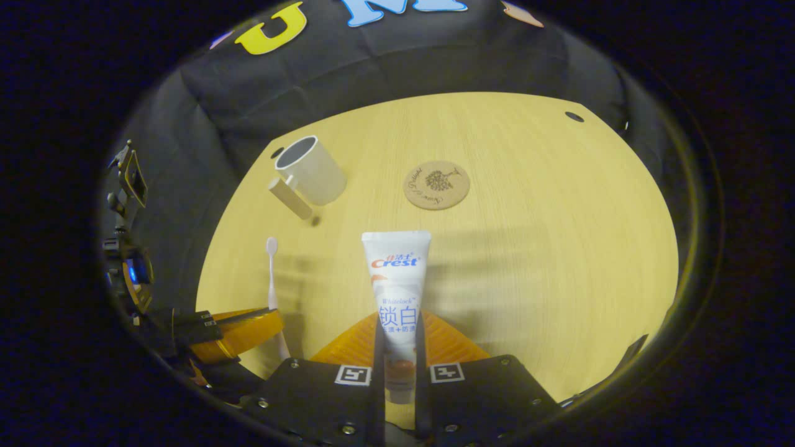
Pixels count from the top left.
**After a pan to centre the toothbrush at pixel (271, 246) that stops halfway, on which side of centre does the toothbrush at pixel (271, 246) remain, left or right?**
Left

**For someone standing across from the camera and looking straight back at it, is the toothpaste at pixel (395, 250) to the right or left of the toothbrush at pixel (271, 246)?**
Left

